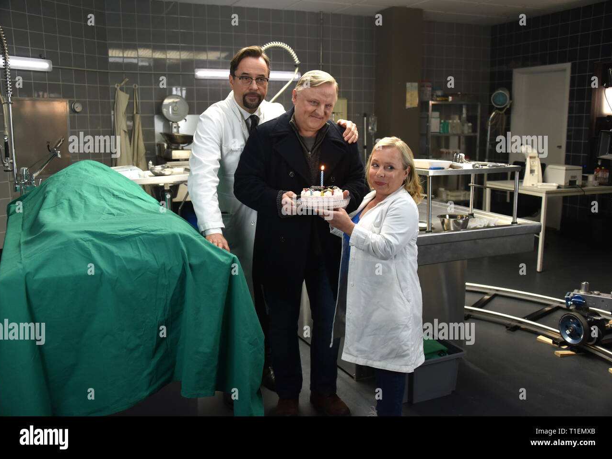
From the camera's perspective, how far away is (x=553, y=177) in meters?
5.15

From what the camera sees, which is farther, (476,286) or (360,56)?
(360,56)

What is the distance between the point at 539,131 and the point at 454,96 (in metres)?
1.20

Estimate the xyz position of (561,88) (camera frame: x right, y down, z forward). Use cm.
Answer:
(317, -175, 654)

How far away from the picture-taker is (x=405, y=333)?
1.91 meters

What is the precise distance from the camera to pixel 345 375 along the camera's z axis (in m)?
2.75

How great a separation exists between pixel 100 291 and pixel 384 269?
0.96m

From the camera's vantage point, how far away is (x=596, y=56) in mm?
5956

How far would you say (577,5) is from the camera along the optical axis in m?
6.07

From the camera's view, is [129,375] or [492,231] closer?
[129,375]

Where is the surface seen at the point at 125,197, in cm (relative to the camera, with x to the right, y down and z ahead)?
(-76, -13, 222)

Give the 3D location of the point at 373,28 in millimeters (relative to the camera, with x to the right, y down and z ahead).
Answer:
(880, -2612, 6830)

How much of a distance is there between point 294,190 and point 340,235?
258 mm

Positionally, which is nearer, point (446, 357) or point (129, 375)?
point (129, 375)

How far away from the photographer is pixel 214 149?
7.31ft

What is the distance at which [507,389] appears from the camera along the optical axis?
2.62 metres

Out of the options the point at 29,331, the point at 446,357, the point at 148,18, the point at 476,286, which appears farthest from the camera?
the point at 148,18

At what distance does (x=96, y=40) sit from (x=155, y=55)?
63cm

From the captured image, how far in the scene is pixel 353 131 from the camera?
7.19 ft

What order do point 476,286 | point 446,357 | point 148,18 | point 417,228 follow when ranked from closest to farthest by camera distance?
point 417,228 → point 446,357 → point 476,286 → point 148,18

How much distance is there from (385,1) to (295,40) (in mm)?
1198

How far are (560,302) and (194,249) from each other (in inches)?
122

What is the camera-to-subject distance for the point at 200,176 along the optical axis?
216 centimetres
